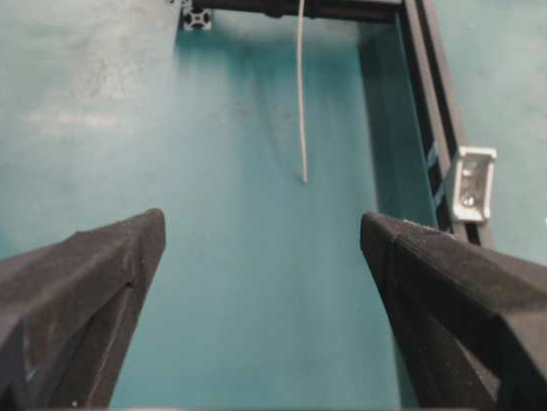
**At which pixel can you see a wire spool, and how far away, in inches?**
Not in the image

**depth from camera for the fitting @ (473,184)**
Around 13.2 inches

